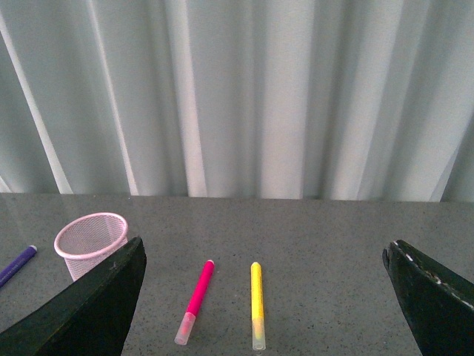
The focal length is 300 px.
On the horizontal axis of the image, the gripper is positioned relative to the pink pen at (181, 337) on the right.
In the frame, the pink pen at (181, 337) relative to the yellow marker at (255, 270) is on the left.
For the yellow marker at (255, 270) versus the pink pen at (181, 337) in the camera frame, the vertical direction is up.
